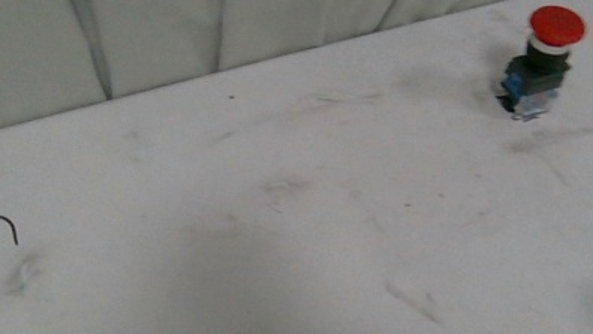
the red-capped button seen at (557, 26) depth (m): 0.405
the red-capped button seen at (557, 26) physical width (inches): 1.4
